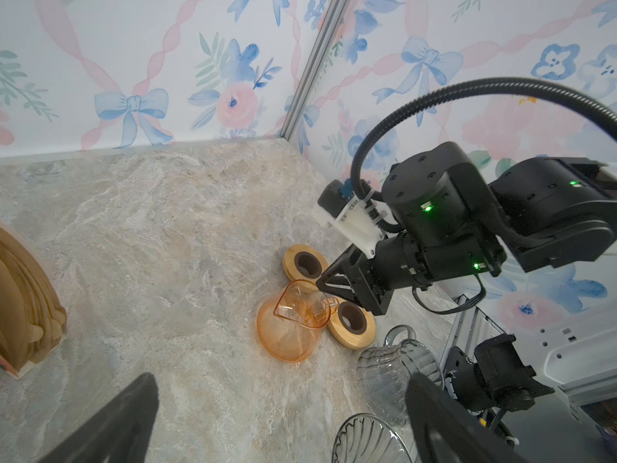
Of the grey dripper at (369, 441) and pixel (403, 205), the camera is closer to pixel (403, 205).
The scene depth at pixel (30, 232) is 33.0 cm.
The distance between the camera and pixel (239, 347) comes out to 37.2 cm.
The actual distance between the grey dripper at (369, 441) and pixel (30, 232) is close to 52.1 cm.
Measured from the camera, pixel (119, 344) is 30.1 cm away.
